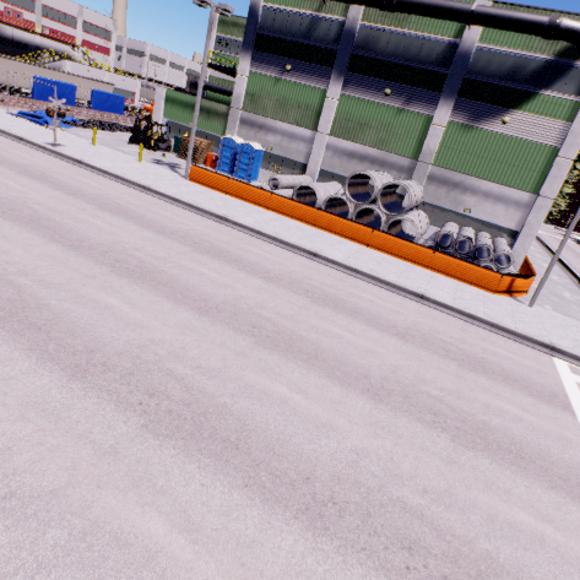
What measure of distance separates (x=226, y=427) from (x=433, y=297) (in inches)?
455

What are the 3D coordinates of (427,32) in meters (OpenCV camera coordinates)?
(9.08, -17.01, 25.03)

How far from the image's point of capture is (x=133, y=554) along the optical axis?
497 cm

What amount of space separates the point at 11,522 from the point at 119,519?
1210 mm

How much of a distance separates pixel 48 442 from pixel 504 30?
29.0m

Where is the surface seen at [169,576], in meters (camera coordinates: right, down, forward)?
(-1.42, 3.41, 4.85)

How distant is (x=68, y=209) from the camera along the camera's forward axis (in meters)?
15.5

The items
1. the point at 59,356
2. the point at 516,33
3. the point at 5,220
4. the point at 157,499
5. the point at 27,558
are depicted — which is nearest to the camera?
the point at 27,558

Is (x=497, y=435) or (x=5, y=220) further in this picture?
(x=5, y=220)

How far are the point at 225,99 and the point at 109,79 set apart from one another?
41.4 meters

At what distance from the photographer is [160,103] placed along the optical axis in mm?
35007

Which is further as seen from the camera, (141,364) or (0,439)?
(141,364)

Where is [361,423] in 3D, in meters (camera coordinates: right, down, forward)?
(1.49, 2.76, 8.21)

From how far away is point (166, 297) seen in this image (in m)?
11.0

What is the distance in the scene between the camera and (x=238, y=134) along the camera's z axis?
3275 centimetres

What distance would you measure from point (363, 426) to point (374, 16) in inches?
1118

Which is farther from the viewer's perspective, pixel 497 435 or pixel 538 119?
pixel 538 119

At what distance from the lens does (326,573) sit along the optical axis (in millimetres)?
5319

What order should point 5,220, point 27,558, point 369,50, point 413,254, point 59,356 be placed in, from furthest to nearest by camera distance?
point 369,50 → point 413,254 → point 5,220 → point 59,356 → point 27,558

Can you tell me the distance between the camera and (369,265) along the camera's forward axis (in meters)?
18.0

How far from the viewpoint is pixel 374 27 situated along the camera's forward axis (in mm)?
26281

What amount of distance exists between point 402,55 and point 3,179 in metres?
24.7

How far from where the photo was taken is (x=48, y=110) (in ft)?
74.6
